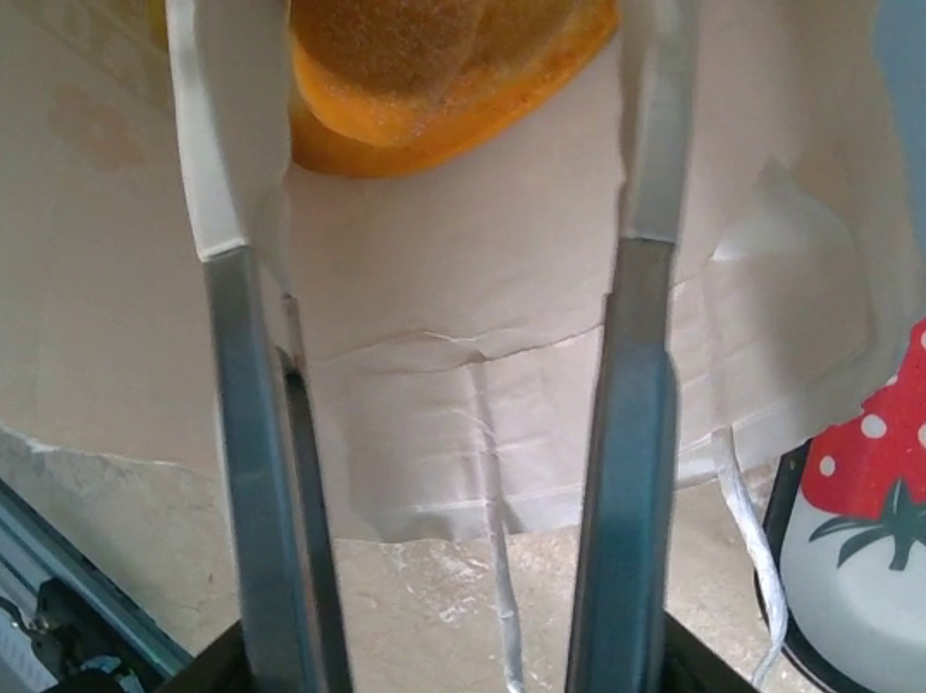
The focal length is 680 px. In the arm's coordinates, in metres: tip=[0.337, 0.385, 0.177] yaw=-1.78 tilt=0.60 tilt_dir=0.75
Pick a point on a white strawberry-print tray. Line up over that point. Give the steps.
White strawberry-print tray: at (888, 537)
Spot straight below the gripper: (454, 638)
Offset right in the image: about 0.062 m
Offset up in the image: about -0.026 m, after correcting for the viewing angle (in raw pixels, the point is above the landing spot)
Image right, in the arm's axes = (cos(yaw), sin(yaw)) = (cos(-1.78), sin(-1.78)) = (-0.208, -0.978)
Image up, in the arm's axes = (-sin(yaw), cos(yaw)) = (0.978, -0.208)
Move = offset right * image right + offset up * image up = 0.062 * (-0.208, -0.978) + (-0.026) * (0.978, -0.208) = (-0.038, -0.055) m
Goal = tip + move = (0.337, 0.385) + (-0.038, -0.055) = (0.299, 0.330) m
Distance to move = sqrt((-0.038)^2 + (-0.055)^2) = 0.067 m
Lined up already (within 0.02 m)? 0.067 >= 0.02, so no
